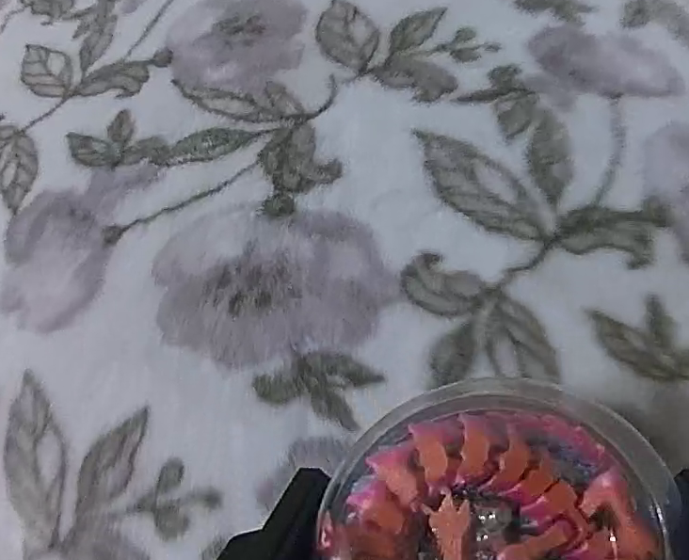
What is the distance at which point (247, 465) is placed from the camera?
15.3cm

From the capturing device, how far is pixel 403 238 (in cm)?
18.1

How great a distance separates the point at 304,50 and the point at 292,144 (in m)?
0.051

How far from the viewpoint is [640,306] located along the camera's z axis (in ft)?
0.540

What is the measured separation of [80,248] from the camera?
18.9 centimetres

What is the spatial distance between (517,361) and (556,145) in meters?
0.085

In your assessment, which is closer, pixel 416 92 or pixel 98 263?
pixel 98 263

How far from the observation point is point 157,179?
19.9 centimetres

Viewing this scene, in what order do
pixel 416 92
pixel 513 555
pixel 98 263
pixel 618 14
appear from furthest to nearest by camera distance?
pixel 618 14 > pixel 416 92 > pixel 98 263 > pixel 513 555

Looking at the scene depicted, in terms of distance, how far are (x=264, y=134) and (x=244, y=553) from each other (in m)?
0.151

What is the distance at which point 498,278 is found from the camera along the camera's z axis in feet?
0.565

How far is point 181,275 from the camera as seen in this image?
181 millimetres

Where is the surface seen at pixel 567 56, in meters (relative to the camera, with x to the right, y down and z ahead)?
(0.088, -0.096, 0.216)

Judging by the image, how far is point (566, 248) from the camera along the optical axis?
0.176m

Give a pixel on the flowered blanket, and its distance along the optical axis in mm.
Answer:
(273, 172), 196 mm

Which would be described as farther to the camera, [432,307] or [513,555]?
[432,307]

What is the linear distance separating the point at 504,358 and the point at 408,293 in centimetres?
3.4

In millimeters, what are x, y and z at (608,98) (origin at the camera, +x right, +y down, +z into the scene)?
(101, -75, 204)
